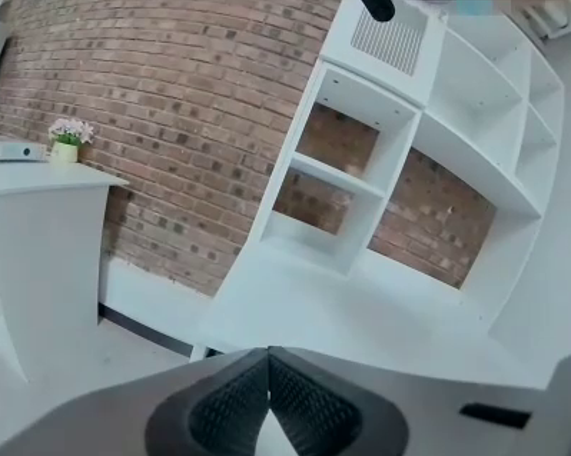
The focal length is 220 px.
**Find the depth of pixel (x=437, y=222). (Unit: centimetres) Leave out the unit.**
86.8

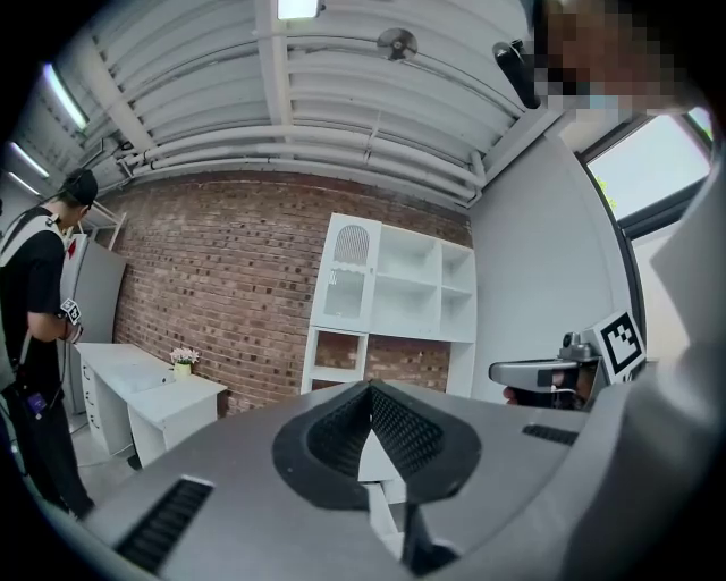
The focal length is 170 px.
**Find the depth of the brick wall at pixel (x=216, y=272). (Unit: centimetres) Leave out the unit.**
101.5

